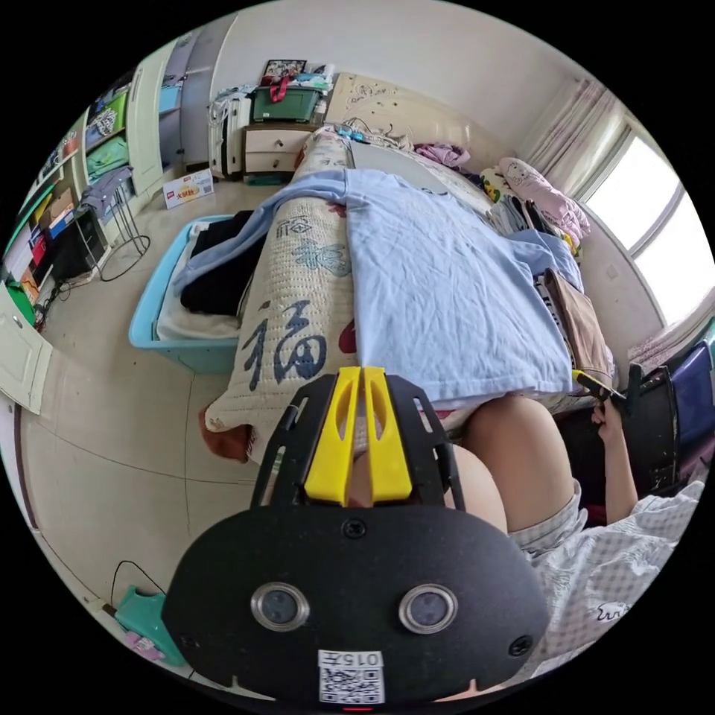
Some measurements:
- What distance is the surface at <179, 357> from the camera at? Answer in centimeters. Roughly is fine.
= 39
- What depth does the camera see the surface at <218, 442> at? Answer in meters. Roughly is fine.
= 0.25
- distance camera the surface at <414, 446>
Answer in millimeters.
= 74
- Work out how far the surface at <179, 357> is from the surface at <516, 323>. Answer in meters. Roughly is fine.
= 0.72
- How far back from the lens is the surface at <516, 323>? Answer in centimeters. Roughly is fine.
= 30
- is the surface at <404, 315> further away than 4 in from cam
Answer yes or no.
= Yes.
